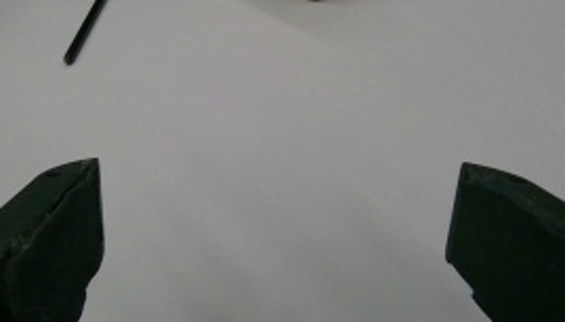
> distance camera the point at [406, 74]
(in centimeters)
25 centimeters
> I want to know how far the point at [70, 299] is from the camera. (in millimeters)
75 millimeters
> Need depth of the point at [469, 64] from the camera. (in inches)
10 inches
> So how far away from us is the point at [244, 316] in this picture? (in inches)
6 inches
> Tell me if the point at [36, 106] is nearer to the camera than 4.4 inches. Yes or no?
No
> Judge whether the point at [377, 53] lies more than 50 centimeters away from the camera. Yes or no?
No
